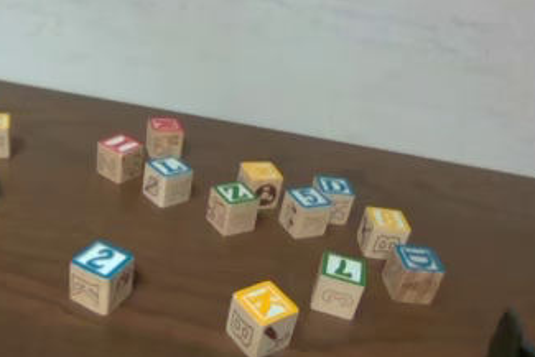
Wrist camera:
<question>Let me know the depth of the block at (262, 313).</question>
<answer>31.3cm</answer>
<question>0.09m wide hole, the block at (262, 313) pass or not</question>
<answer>yes</answer>
